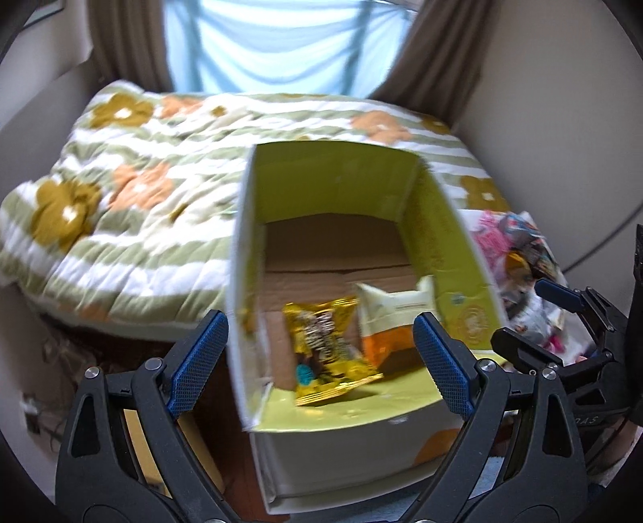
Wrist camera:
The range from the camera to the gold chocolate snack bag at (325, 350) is 26.2 cm.
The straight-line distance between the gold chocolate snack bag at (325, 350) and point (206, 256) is 45.7 cm.
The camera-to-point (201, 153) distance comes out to 83.6 cm.
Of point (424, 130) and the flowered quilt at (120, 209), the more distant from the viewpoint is point (424, 130).
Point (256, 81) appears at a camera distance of 122.2 cm.
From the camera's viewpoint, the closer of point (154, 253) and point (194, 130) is point (154, 253).
